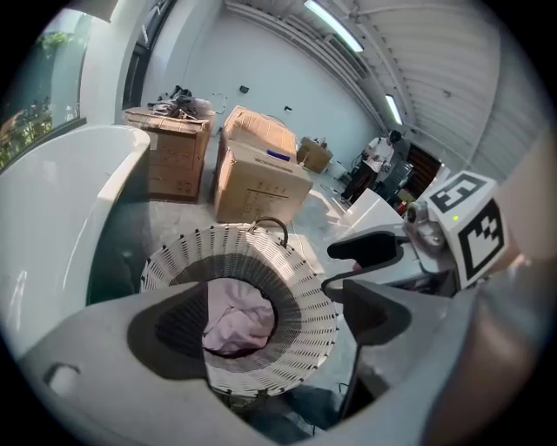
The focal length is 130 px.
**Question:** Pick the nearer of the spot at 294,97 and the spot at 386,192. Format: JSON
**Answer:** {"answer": "spot at 294,97"}

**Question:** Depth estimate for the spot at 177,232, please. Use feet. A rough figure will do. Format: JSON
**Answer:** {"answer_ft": 2}

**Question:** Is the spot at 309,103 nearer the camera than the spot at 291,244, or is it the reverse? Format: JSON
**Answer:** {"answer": "spot at 291,244"}

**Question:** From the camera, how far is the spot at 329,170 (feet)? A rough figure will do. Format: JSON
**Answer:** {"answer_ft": 14}

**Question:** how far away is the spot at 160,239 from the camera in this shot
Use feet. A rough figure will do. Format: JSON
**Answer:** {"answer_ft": 2}

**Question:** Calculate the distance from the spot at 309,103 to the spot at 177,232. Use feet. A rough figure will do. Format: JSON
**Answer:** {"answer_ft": 13}

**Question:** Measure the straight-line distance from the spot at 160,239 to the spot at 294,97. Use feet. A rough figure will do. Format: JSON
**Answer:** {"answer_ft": 12}

